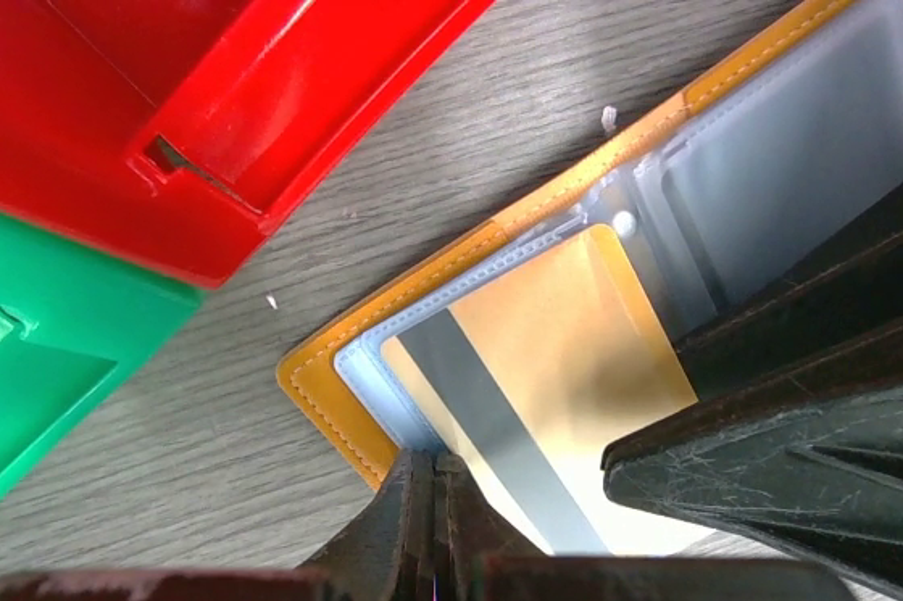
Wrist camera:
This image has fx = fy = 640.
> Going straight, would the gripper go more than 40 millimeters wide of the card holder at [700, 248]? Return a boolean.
True
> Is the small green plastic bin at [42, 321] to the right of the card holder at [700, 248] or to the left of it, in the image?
left
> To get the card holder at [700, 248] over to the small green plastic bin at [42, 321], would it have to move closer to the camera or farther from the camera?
closer
